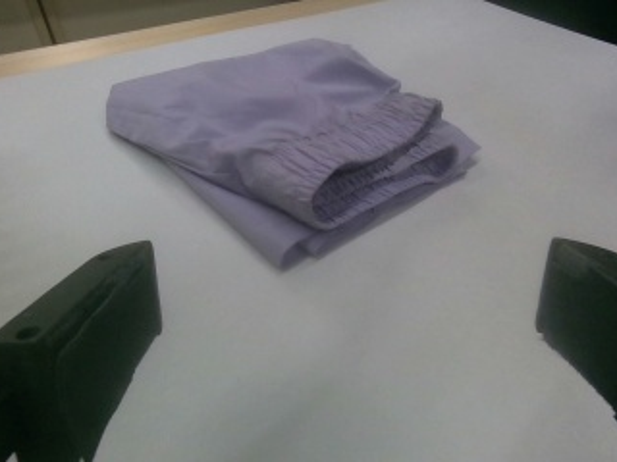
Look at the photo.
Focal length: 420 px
> Determine whether the gathered elastic waistband @ <380, 160> is positioned farther from the camera than the spot at pixel <234, 391>. True or false?
true
> How far do you reckon the spot at pixel <473, 124> is from the gathered elastic waistband @ <380, 160>?
It's about 128 mm.
> Compute the depth of the spot at pixel <473, 124> in camera coordinates.
319 mm or so.
> How much is the distance from the spot at pixel <427, 339> to the spot at pixel <143, 237>?
Roughly 148 mm in a straight line.
> The spot at pixel <143, 237> further away than the spot at pixel <226, 114>? True or false?
false
> Which object, the spot at pixel <536, 247> or the spot at pixel <427, 339>, has more distance to the camera?
The farther one is the spot at pixel <536, 247>.
> camera to the spot at pixel <419, 218> distance pls
Close to 240 mm.
